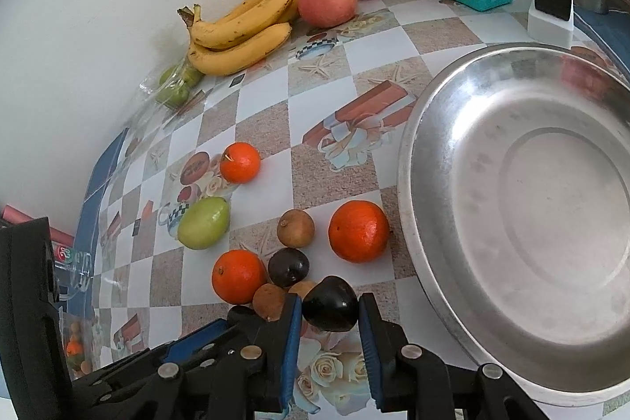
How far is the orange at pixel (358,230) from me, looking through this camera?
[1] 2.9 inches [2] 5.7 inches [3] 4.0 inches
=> 2
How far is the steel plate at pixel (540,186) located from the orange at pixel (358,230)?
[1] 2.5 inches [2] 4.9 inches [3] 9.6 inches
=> 2
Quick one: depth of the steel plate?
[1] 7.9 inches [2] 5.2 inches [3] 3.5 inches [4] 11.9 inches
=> 2
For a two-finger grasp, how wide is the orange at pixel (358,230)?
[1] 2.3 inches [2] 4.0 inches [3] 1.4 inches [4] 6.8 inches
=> 3
